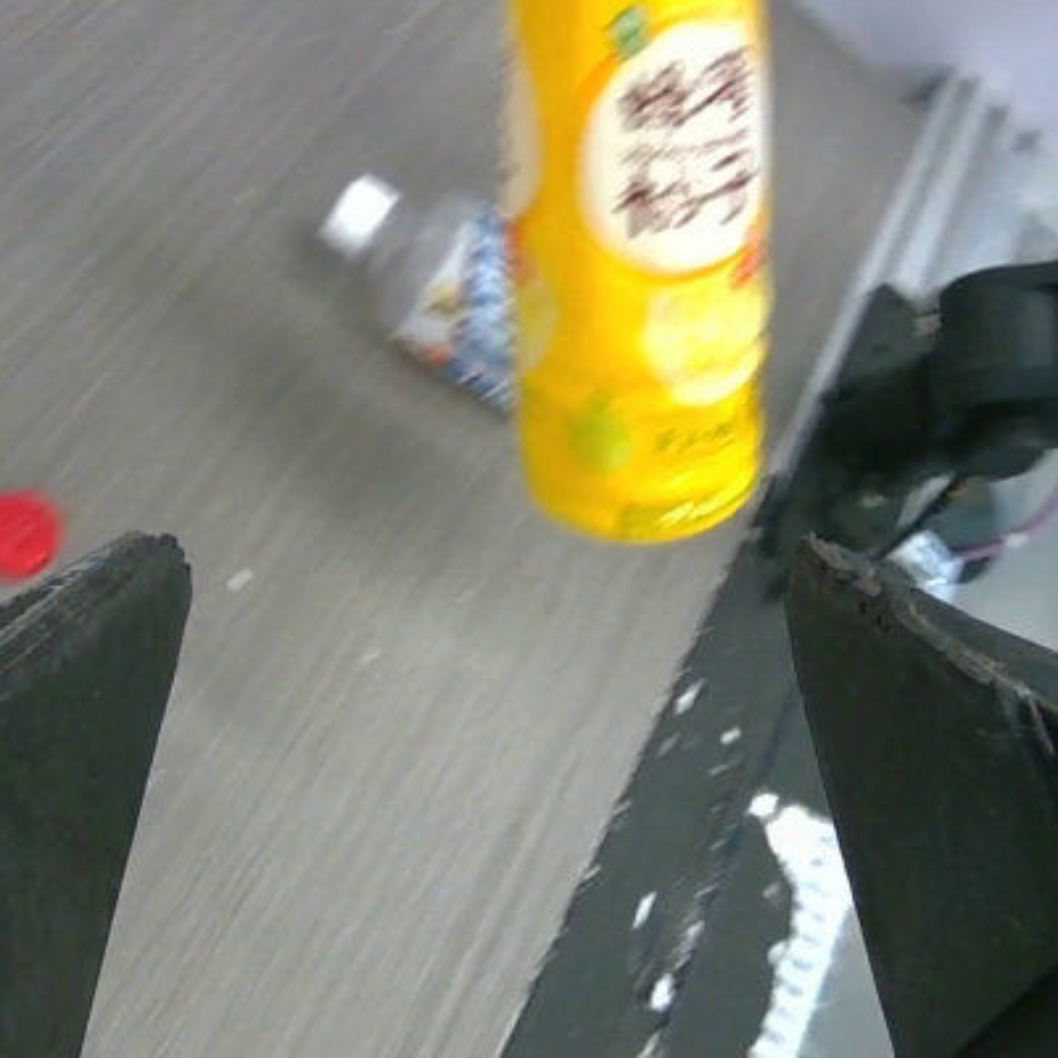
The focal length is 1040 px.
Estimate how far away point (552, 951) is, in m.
0.420
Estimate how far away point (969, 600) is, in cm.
57.4
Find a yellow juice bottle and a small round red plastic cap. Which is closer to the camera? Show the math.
Yellow juice bottle: at (637, 69), depth ≈ 20.9 cm
Small round red plastic cap: at (14, 536), depth ≈ 37.3 cm
Depths: 20.9 < 37.3
Answer: yellow juice bottle
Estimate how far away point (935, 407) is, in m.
0.479
